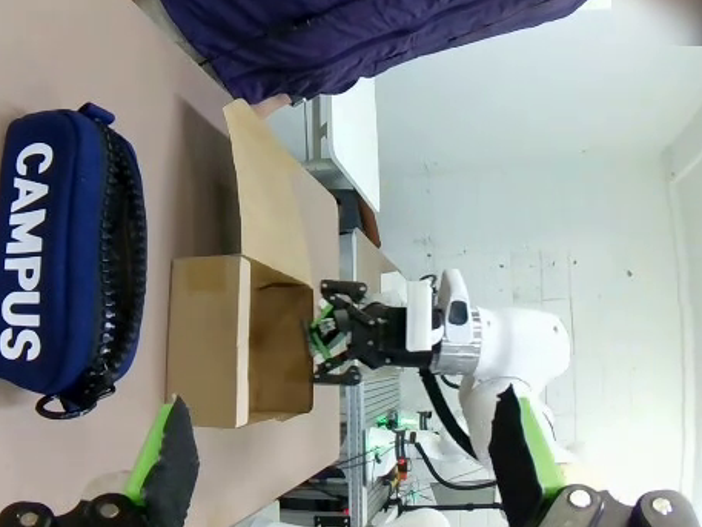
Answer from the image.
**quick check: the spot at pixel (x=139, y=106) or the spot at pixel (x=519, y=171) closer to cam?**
spot at pixel (x=139, y=106)

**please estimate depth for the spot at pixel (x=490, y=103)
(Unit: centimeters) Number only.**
280.5

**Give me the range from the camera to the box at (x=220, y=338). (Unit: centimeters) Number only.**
56.2

